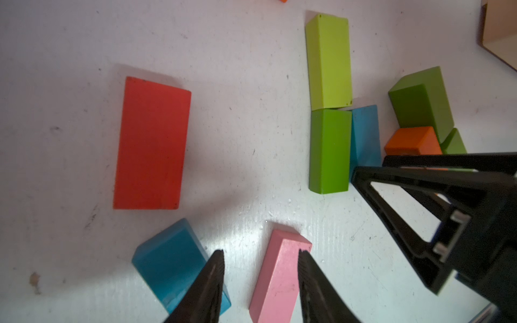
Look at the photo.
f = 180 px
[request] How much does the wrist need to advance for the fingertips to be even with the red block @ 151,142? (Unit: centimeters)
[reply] 2.2 cm
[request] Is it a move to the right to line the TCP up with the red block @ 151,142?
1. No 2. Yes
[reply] 1.
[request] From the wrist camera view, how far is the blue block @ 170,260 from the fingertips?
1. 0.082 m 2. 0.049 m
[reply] 2.
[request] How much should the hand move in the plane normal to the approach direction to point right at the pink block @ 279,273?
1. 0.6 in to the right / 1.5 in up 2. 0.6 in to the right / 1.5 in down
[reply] 2.
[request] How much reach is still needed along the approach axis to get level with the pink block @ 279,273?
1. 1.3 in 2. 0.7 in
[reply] 2.
